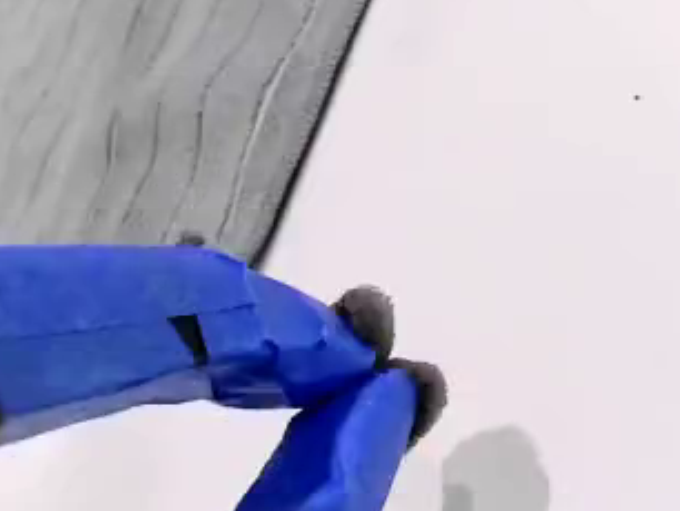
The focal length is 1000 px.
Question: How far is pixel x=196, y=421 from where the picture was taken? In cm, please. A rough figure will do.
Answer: 24cm

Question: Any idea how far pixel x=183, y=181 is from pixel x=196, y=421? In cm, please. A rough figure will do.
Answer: 7cm

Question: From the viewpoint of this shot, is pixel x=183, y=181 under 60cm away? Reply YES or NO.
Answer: YES

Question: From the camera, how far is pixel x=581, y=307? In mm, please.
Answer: 160mm

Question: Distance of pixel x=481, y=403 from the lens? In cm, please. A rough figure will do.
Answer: 17cm

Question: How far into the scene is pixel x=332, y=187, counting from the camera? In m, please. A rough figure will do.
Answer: 0.23m

